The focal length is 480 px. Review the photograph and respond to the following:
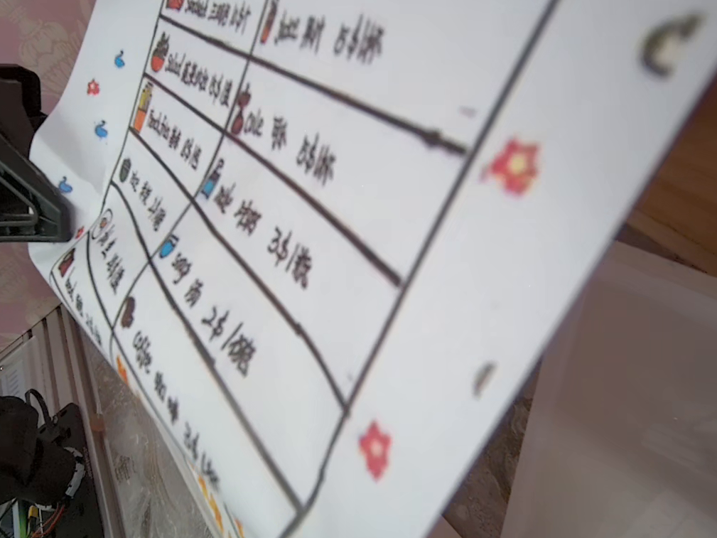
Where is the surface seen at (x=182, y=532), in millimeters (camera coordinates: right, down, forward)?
(-186, 258, 471)

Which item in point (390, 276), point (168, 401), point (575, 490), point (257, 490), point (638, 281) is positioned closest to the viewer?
point (390, 276)

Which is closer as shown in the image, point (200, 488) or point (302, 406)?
point (302, 406)

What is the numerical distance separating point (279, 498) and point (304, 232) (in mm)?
50

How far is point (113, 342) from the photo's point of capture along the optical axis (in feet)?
0.498

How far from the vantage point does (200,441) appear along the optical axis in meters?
0.112

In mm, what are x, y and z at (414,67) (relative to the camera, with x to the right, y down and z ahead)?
(8, -28, 75)

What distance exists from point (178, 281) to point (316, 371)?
0.211 ft

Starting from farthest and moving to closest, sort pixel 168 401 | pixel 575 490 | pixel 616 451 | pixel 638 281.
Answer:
pixel 575 490 > pixel 616 451 > pixel 638 281 > pixel 168 401

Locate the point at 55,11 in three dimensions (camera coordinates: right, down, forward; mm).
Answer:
(-380, -298, 575)

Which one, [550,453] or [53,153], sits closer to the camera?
[53,153]

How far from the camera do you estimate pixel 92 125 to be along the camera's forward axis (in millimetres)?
184

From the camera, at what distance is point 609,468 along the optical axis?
21.5 cm

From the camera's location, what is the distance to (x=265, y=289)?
4.10 inches

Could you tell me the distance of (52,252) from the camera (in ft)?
0.630

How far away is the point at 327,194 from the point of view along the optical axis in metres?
0.090

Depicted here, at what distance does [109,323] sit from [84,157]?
0.070 meters

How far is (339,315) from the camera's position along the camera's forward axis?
0.085 meters

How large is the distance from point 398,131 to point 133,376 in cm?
11.2

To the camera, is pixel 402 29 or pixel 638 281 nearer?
pixel 402 29

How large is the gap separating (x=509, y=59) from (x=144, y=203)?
128 mm

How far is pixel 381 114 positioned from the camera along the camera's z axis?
8.0 cm

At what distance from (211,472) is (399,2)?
98 mm
